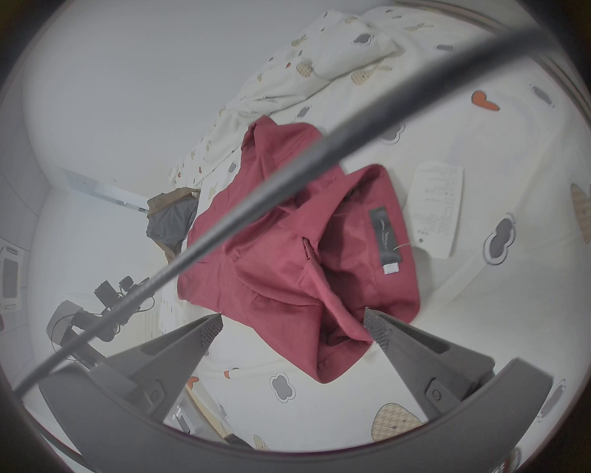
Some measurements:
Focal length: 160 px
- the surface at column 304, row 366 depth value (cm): 11.8
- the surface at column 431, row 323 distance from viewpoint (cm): 9.8
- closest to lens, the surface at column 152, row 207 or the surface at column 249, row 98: surface at column 249, row 98
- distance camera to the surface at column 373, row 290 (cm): 11.9
